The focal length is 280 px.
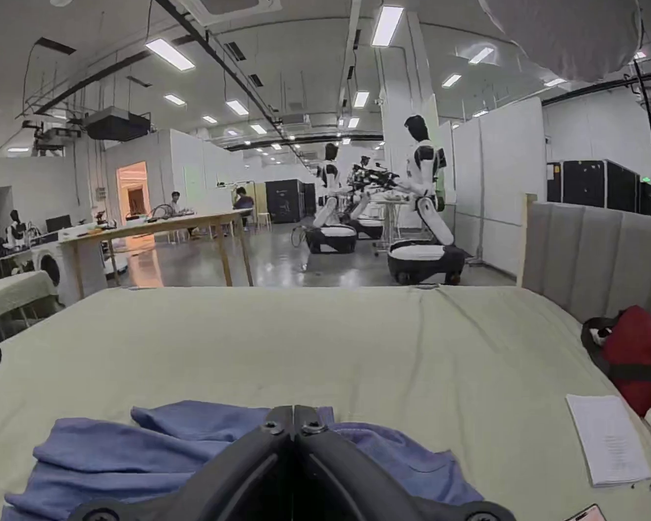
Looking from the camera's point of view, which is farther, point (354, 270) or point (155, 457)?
point (354, 270)

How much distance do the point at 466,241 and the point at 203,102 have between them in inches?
317.71

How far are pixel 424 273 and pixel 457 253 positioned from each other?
1.174 ft

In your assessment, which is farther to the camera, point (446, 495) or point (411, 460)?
point (411, 460)

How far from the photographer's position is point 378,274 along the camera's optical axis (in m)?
2.82

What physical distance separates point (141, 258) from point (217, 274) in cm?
283.8

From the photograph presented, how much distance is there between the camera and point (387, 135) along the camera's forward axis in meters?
5.47

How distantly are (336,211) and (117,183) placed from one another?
633.4 centimetres

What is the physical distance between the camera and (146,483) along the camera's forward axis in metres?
0.22

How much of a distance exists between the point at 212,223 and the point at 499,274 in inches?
109.75

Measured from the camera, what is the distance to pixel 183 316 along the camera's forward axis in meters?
0.81

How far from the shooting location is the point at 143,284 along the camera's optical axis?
2.91m

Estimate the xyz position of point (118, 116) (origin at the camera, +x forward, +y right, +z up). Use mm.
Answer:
(4674, -4556, 3498)

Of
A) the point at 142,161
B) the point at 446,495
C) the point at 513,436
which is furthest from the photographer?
the point at 142,161

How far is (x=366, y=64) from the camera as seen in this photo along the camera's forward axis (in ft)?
20.49

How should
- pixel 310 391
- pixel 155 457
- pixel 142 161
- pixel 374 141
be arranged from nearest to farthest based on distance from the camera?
pixel 155 457 → pixel 310 391 → pixel 142 161 → pixel 374 141

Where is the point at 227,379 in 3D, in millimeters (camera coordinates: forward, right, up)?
(486, -189, -231)

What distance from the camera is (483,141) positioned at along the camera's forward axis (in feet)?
8.92

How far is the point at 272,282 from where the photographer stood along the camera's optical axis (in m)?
2.75

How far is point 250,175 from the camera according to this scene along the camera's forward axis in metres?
7.59

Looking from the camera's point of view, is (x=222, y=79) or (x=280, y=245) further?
(x=222, y=79)

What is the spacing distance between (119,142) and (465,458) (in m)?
8.91

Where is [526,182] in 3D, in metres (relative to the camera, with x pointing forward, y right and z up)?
(2.162, 1.899, 0.773)
